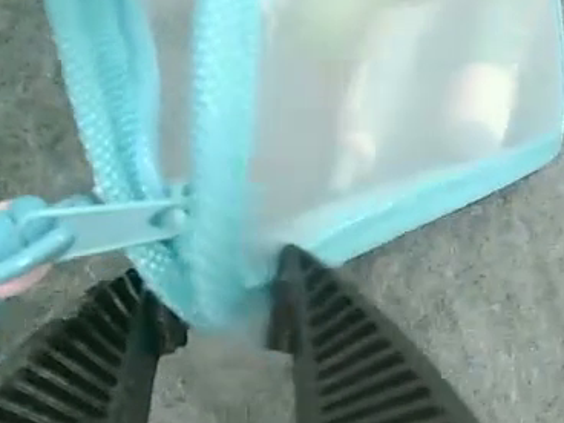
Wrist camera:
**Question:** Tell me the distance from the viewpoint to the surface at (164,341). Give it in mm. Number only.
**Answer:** 120

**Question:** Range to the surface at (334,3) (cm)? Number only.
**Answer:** 22.9

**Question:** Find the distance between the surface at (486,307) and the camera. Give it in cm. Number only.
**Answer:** 24.2

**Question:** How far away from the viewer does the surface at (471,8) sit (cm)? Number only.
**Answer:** 25.3

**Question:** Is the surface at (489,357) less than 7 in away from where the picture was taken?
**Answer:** No

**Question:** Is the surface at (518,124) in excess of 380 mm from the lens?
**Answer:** No

